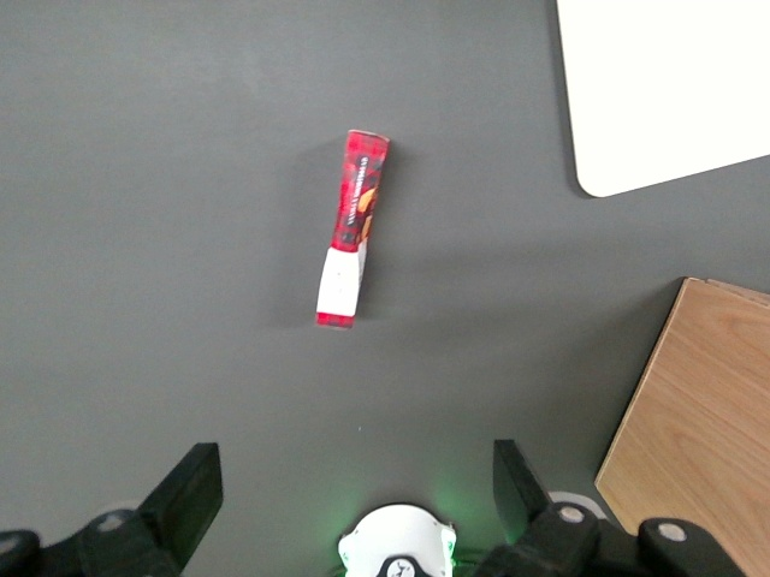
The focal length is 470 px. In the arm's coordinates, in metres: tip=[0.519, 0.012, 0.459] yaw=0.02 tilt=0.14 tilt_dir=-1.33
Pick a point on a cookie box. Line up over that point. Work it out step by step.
Cookie box: at (351, 230)
Going straight down, the gripper lands at: (364, 243)
Offset right in the image ≈ -0.013 m
Offset up in the image ≈ 0.019 m
Image right, in the arm's axes = (cos(yaw), sin(yaw)) = (cos(0.02), sin(0.02)) = (1.000, 0.020)
Image up, in the arm's axes = (-sin(yaw), cos(yaw)) = (-0.020, 1.000)
Move = offset right × image right + offset up × image up = -0.013 × (1.000, 0.020) + 0.019 × (-0.020, 1.000) = (-0.013, 0.019) m
New position = tip + move = (0.519, 0.012) + (-0.013, 0.019) = (0.506, 0.031) m
Length of the move = √((-0.013)² + 0.019²) = 0.023 m
Lined up to begin with (within 0.02 m)? 0.023 ≥ 0.02, so no
